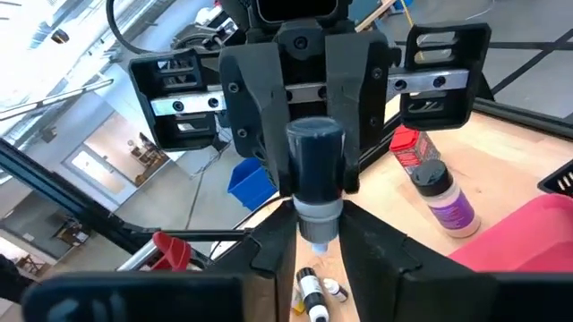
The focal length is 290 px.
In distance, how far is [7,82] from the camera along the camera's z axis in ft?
11.822

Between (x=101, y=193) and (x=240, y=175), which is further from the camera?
(x=101, y=193)

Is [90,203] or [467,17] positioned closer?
[90,203]

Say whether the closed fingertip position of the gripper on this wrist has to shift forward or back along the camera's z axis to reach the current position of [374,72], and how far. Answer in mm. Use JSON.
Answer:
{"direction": "forward", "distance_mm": 30}

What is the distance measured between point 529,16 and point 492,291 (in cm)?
297.3

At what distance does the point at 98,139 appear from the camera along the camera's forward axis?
484.3cm

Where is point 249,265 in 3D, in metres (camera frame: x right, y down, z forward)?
(-0.008, 0.021, 0.060)

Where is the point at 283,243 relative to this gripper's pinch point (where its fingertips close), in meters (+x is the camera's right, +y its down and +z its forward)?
(-0.012, 0.001, -0.039)

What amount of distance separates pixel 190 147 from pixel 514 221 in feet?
1.083

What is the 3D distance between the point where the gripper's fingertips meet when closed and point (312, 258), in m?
0.478

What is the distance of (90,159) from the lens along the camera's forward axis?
4858 millimetres

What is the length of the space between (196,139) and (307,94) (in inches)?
3.00

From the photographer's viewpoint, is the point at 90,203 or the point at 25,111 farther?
the point at 25,111

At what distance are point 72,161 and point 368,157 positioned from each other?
18.450 ft

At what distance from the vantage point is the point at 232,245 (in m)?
0.748

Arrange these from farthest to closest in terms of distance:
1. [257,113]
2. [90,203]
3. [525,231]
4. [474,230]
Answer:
[90,203], [474,230], [525,231], [257,113]

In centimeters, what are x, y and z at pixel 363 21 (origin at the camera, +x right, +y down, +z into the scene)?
(53.0, -98.9, 202.5)

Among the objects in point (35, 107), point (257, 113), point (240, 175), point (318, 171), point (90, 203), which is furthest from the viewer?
point (35, 107)

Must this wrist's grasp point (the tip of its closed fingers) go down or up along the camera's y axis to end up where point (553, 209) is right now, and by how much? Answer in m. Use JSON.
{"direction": "down", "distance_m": 0.030}

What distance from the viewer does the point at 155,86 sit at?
169 mm

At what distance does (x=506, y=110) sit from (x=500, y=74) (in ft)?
6.070

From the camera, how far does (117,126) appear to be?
16.012 ft

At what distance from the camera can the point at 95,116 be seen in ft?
15.606

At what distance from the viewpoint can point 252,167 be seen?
8.784 ft

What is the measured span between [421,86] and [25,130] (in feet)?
18.971

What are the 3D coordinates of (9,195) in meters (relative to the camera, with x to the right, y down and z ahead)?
(-4.381, 0.519, 4.520)

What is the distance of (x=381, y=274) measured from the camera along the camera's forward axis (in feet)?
0.222
